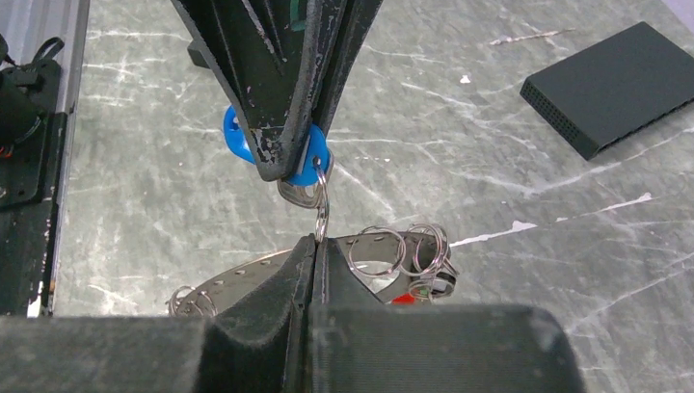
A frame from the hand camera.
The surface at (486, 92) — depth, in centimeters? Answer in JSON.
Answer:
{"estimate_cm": 45.1}
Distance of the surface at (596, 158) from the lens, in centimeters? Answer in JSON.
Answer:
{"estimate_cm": 40.6}
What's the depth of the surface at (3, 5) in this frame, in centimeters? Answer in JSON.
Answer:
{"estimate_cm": 55.9}
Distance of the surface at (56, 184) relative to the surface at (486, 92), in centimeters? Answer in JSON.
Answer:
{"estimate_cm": 45.8}
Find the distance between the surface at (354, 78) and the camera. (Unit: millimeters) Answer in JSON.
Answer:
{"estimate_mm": 469}
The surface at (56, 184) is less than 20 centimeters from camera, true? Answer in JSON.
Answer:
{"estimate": false}
